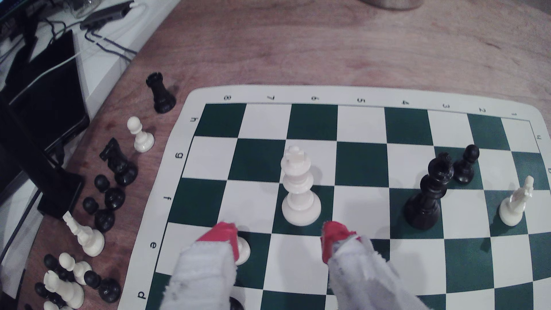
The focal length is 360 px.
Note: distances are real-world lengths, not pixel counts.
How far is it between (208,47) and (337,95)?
15.2cm

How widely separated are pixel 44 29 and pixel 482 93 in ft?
2.58

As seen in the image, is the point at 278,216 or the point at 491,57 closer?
the point at 278,216

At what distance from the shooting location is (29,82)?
371 mm

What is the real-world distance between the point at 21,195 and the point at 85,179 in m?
0.11

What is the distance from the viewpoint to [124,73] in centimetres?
34.0

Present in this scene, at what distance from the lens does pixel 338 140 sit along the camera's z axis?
255mm

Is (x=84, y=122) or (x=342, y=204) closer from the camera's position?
(x=342, y=204)

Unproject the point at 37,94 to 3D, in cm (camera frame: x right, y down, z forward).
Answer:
(-33.7, -9.2, 34.4)

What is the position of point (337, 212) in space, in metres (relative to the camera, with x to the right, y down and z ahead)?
(0.030, 0.032, 0.220)

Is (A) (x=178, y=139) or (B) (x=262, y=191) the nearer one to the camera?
(B) (x=262, y=191)

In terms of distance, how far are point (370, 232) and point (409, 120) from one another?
101 mm

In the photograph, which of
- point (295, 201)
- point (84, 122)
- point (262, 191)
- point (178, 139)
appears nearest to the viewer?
point (295, 201)

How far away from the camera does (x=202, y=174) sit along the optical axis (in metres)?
0.25

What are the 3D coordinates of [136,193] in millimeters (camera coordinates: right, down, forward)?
(-116, 24, 245)

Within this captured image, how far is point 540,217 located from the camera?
19.5 centimetres

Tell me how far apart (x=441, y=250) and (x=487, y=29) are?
29.9 cm

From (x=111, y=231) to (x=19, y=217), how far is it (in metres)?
0.14

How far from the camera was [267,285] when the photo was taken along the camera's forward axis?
7.70 inches

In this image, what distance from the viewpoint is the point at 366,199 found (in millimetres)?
224

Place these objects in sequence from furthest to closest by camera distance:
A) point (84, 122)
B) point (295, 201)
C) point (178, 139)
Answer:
1. point (84, 122)
2. point (178, 139)
3. point (295, 201)

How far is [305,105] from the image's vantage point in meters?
0.28

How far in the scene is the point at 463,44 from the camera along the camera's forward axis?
0.32m
